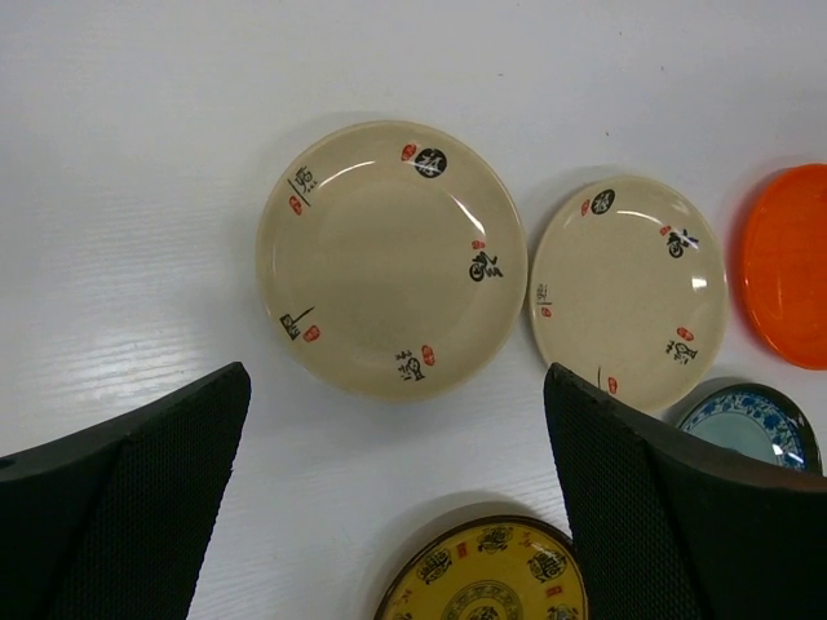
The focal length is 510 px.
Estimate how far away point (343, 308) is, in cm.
27.8
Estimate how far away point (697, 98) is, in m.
0.35
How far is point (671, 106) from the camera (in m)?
0.35
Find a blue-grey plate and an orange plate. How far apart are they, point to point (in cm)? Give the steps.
Blue-grey plate: at (747, 419), depth ≈ 35.8 cm
Orange plate: at (785, 248), depth ≈ 36.8 cm
Gap across the image ≈ 12.8 cm
Depth gap = 36.8 − 35.8 = 1.0 cm
Total distance = √(gap across the image² + depth gap²) = √(12.8² + 1.0²) = 12.8 cm
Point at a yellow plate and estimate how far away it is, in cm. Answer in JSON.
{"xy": [498, 567], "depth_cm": 30.4}
